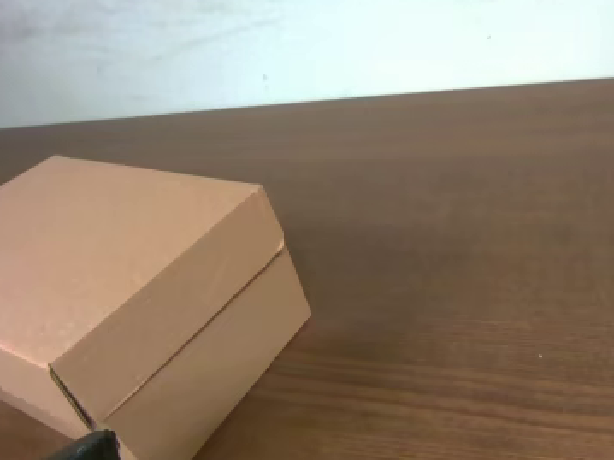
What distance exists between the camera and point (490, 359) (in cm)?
29.2

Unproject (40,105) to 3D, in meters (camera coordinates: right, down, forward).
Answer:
(-0.363, -0.171, 0.837)

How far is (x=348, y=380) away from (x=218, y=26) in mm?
487

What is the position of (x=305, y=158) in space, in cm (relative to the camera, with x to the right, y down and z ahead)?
(0.0, -7.0, 55.5)

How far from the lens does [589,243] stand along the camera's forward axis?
1.129 feet

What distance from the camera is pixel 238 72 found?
0.689m

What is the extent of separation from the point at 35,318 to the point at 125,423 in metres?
0.060

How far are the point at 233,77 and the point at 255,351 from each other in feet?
1.481

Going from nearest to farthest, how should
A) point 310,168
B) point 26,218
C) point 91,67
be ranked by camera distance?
point 26,218
point 310,168
point 91,67

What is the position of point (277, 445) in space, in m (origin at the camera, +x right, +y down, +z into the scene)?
(-0.015, 0.112, 0.289)

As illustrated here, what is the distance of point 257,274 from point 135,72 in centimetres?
51.6

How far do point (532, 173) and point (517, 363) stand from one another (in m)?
0.197

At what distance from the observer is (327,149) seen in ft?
1.829

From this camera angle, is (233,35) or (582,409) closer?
(582,409)

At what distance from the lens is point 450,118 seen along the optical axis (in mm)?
546

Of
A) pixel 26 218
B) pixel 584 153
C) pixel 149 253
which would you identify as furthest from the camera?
pixel 584 153

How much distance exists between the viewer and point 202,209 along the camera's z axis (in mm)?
300

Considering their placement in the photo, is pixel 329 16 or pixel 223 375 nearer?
pixel 223 375

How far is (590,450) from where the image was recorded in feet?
0.765

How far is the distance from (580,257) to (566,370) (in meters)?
0.095

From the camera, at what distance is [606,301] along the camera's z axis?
0.301 meters

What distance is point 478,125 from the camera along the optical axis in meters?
0.517

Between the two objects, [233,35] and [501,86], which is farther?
[233,35]
